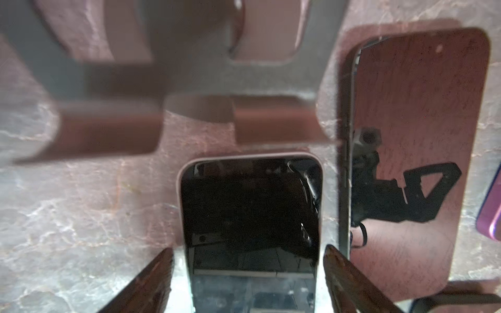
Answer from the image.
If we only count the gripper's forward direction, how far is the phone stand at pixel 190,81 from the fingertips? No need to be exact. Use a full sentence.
Measured along the approach axis, the fingertips are short of the phone stand at pixel 190,81 by 3 centimetres.
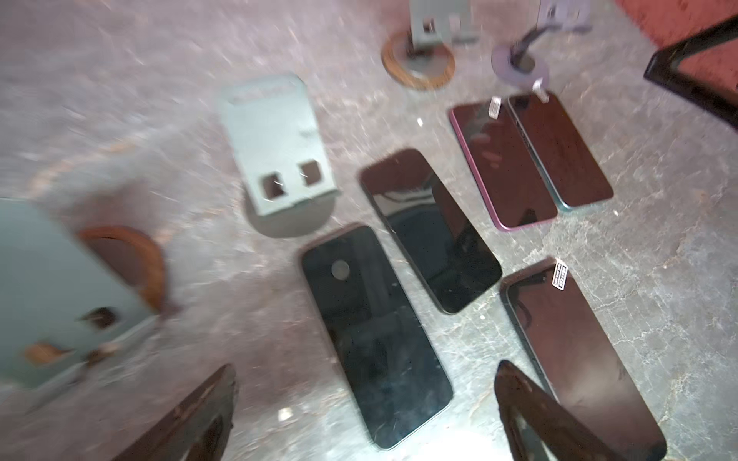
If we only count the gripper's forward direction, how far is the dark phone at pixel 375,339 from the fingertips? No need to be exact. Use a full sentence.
Measured along the approach axis, the fingertips are short of the dark phone at pixel 375,339 by 8 centimetres.
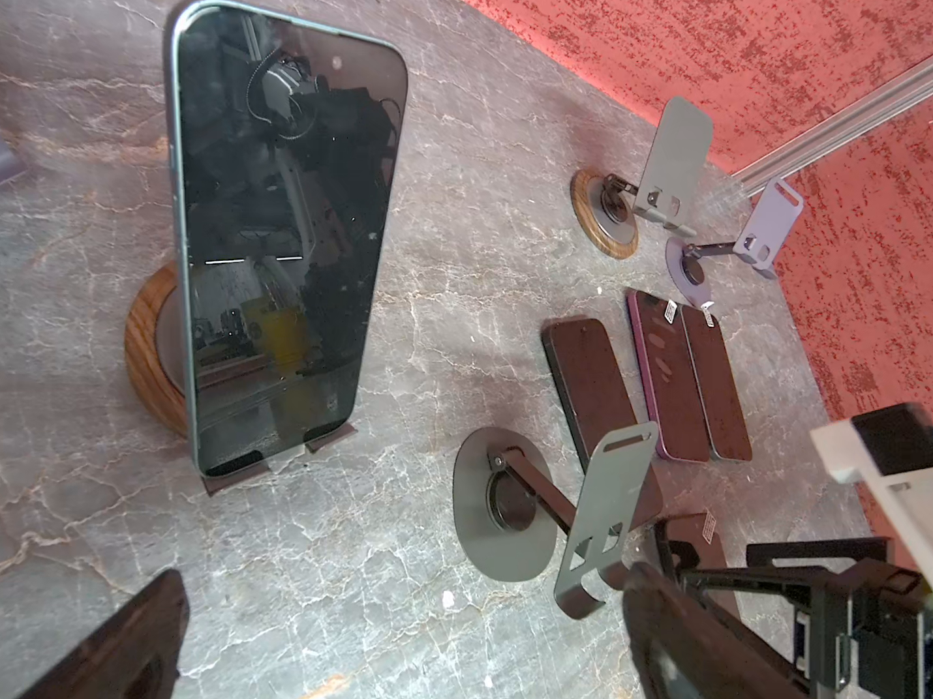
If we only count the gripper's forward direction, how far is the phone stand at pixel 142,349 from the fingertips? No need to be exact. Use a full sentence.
Measured along the approach axis, the fingertips are short of the phone stand at pixel 142,349 by 11 centimetres.
